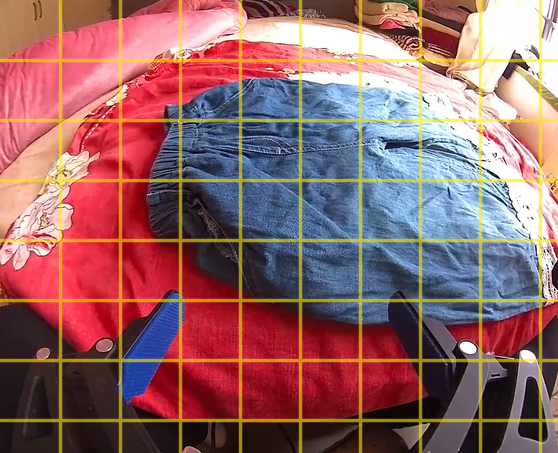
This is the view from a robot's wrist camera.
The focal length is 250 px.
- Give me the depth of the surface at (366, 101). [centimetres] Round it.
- Approx. 34 centimetres.
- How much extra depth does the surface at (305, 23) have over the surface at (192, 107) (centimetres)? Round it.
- Approx. 77 centimetres.
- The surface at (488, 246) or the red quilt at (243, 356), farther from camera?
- The surface at (488, 246).
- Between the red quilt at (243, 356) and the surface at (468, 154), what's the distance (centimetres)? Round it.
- Approx. 38 centimetres.
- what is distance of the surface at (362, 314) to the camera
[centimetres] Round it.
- Approx. 15 centimetres.
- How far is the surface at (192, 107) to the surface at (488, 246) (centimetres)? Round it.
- Approx. 38 centimetres.
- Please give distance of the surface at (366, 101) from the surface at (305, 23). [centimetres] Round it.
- Approx. 115 centimetres.
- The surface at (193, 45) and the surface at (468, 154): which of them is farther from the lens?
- The surface at (193, 45).
